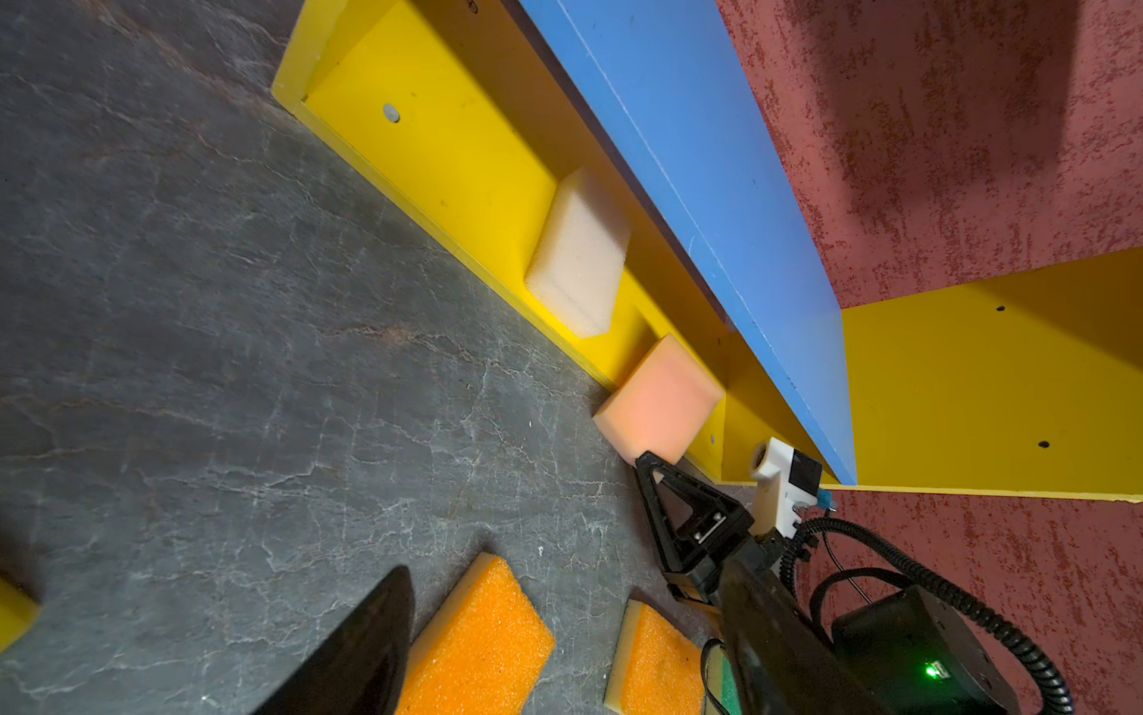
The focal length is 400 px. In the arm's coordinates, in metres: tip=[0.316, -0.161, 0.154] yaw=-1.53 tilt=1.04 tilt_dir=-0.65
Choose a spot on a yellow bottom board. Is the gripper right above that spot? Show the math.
Yellow bottom board: at (445, 155)
Spot straight below the gripper: (333, 531)
Offset right in the picture: about 0.031 m
Offset up in the picture: about 0.205 m
Picture right, in the arm's axes = (cos(yaw), sin(yaw)) = (cos(-1.53), sin(-1.53)) = (0.041, -0.999)
Picture up, in the arm's axes = (-sin(yaw), cos(yaw)) = (0.999, 0.041)
Move = offset right * picture right + offset up * picture up = 0.031 * (0.041, -0.999) + 0.205 * (0.999, 0.041) = (0.206, -0.023) m
New position = tip + move = (0.316, -0.161) + (0.206, -0.023) = (0.522, -0.184) m
Length of the move = sqrt(0.206^2 + (-0.023)^2) = 0.207 m
Lined up (within 0.02 m)? 0.207 >= 0.02, so no
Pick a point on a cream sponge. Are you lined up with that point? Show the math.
Cream sponge: at (578, 254)
Spot straight below the gripper: (333, 531)
Offset right in the picture: about 0.127 m
Offset up in the picture: about 0.168 m
Picture right, in the arm's axes = (cos(yaw), sin(yaw)) = (cos(-1.53), sin(-1.53)) = (0.041, -0.999)
Picture up, in the arm's axes = (-sin(yaw), cos(yaw)) = (0.999, 0.041)
Move = offset right * picture right + offset up * picture up = 0.127 * (0.041, -0.999) + 0.168 * (0.999, 0.041) = (0.173, -0.120) m
New position = tip + move = (0.316, -0.161) + (0.173, -0.120) = (0.489, -0.281) m
Length of the move = sqrt(0.173^2 + (-0.120)^2) = 0.211 m
Lined up (within 0.02 m)? 0.211 >= 0.02, so no
